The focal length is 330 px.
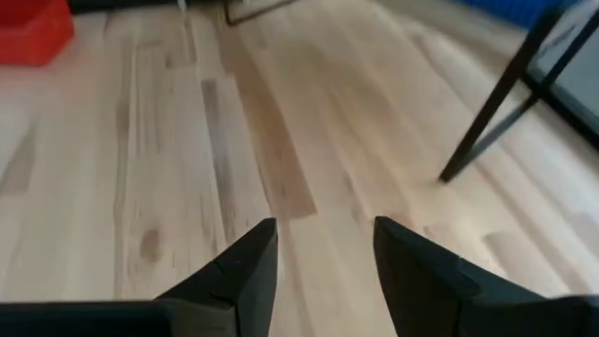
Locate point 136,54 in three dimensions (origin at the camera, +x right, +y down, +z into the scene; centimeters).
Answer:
(-23.1, -16.2, 47.4)

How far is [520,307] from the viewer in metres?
0.05

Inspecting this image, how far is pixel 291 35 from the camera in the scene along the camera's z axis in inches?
20.05

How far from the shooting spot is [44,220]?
12.10 inches

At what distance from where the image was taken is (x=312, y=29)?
52.1 centimetres

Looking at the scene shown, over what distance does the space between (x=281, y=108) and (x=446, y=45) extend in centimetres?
27.7

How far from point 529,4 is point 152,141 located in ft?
1.18

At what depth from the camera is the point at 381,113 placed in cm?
40.4

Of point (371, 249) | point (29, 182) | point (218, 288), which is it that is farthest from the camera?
point (29, 182)

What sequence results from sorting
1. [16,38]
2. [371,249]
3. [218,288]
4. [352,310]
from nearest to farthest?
[218,288] < [352,310] < [371,249] < [16,38]

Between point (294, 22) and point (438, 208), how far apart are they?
14.60 inches

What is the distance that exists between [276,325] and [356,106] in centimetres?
26.6

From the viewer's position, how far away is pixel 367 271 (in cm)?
28.2

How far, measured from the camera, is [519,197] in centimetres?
33.1

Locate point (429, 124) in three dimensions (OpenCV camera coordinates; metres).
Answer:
(0.152, -0.052, 0.393)

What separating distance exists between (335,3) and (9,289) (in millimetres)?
569

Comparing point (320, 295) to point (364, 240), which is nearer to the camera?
point (320, 295)

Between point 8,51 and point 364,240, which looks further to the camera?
point 8,51

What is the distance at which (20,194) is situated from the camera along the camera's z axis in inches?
12.79

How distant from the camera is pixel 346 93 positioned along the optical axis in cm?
42.7

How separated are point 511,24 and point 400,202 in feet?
0.56

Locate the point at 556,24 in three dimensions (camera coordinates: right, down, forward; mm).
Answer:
(151, -85, 198)

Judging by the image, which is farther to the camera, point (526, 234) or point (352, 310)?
point (526, 234)
